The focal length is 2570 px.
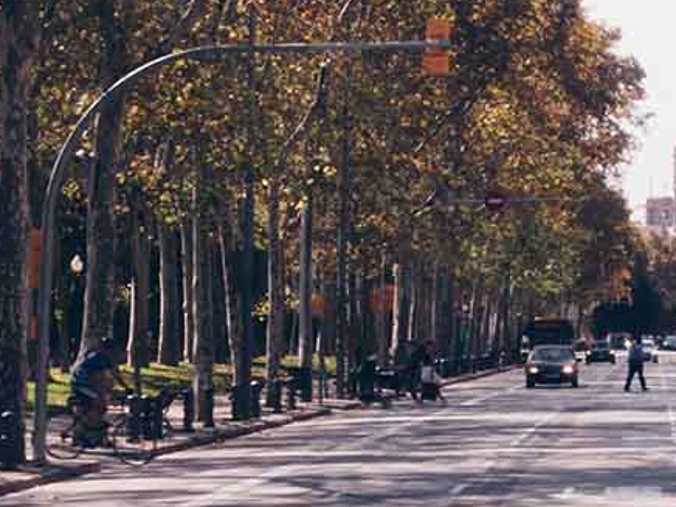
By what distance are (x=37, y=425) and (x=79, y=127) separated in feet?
14.4

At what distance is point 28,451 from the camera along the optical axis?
41.3 m

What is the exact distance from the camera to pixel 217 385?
252 feet

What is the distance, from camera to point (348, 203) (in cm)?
6771

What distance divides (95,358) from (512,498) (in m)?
13.9

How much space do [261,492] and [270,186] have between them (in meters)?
27.7

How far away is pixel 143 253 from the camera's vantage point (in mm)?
76538

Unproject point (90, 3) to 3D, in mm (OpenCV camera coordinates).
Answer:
(-4396, -4475, 46829)

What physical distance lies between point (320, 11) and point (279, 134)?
310cm

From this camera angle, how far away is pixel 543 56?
253 feet

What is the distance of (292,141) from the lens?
58.7 metres

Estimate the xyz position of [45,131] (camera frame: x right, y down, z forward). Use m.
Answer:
(-6.02, -2.55, 54.48)

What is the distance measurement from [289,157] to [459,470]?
82.8 ft

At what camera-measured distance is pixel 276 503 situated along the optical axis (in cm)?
2890

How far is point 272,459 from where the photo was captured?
3963 centimetres

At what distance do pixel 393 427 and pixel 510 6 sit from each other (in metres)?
23.0

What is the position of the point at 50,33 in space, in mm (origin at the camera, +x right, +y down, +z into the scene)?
(-5133, -3964, 47112)

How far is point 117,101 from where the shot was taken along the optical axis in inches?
1799
